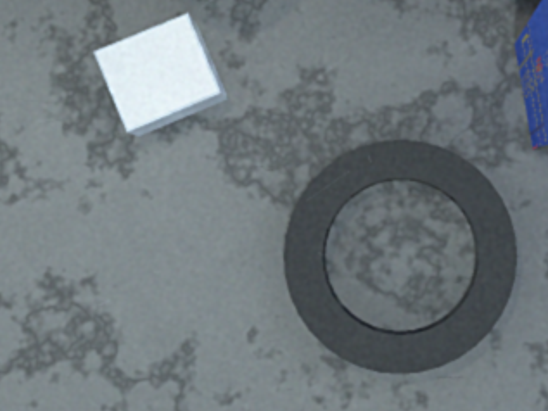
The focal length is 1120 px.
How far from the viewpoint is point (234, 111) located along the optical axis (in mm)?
578

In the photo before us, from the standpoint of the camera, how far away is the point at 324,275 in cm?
54.7

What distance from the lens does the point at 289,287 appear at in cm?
54.9

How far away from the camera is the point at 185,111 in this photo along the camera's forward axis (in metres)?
0.565

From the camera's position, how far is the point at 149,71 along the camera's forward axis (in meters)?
0.556
